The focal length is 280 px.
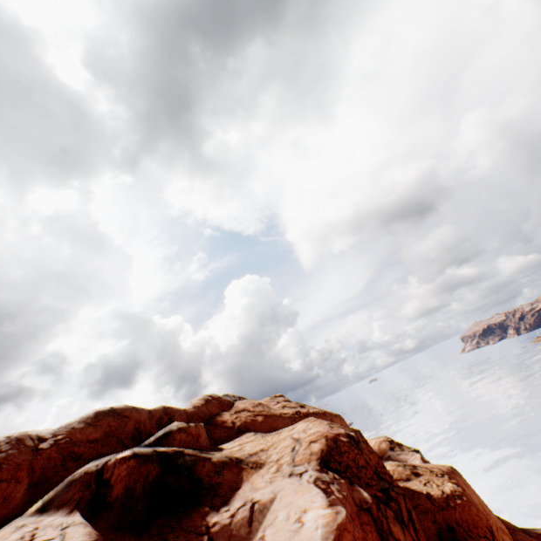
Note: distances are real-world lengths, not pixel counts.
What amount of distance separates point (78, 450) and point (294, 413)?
74.2ft

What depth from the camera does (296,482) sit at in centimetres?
1600

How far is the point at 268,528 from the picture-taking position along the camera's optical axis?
45.1ft

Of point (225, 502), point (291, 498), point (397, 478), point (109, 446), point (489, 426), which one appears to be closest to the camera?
point (291, 498)

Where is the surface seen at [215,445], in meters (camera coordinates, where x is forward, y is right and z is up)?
(25.10, -5.03, -16.06)

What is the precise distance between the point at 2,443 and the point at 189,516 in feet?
47.6

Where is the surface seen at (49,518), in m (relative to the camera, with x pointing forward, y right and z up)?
(13.97, -11.19, -12.69)

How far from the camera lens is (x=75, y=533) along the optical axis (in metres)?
12.2

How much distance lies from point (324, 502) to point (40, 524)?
13830mm

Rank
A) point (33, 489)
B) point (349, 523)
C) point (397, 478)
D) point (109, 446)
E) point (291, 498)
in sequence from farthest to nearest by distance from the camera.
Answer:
point (397, 478), point (109, 446), point (33, 489), point (291, 498), point (349, 523)

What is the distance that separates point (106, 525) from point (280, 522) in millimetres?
8862

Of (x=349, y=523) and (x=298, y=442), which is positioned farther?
(x=298, y=442)

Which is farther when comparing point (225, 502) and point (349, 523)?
point (225, 502)

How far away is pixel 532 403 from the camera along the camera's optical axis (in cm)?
7309

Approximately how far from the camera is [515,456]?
54.0 metres

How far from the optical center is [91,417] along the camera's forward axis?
21.8 meters

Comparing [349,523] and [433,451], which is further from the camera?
[433,451]

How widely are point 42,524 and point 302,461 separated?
13943 millimetres

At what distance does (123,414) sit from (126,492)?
8.19 m

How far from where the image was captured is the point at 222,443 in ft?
85.0

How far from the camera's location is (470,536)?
19.3 metres

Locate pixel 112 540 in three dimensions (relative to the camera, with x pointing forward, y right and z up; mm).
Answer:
(13146, -7533, -12964)

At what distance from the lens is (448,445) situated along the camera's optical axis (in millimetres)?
72822
